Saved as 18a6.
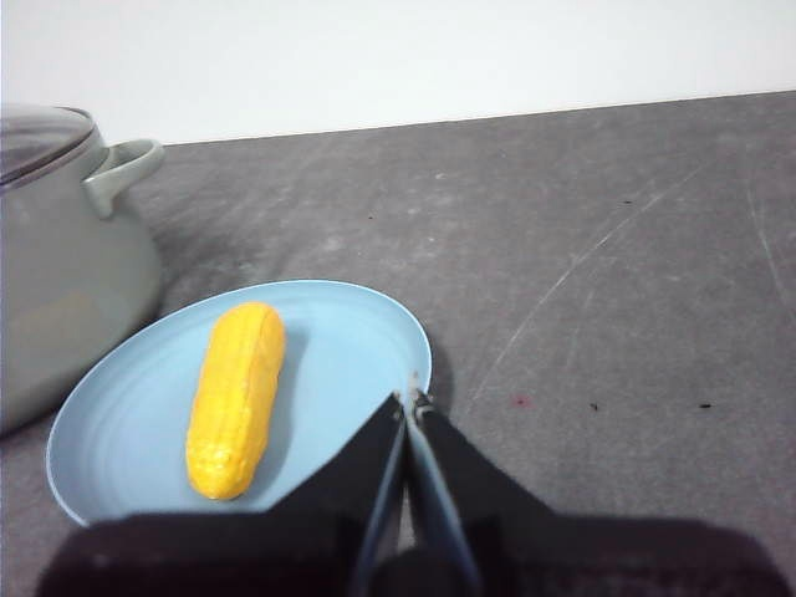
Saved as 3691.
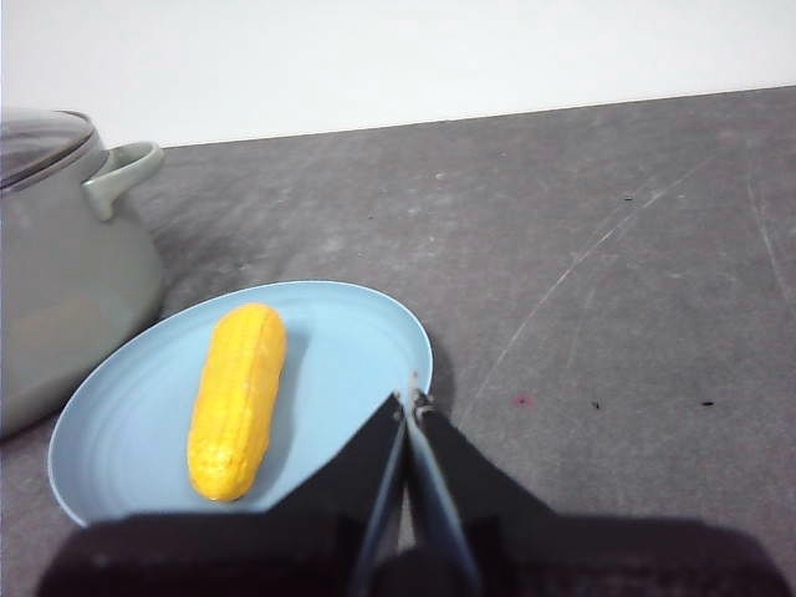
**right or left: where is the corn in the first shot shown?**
Left.

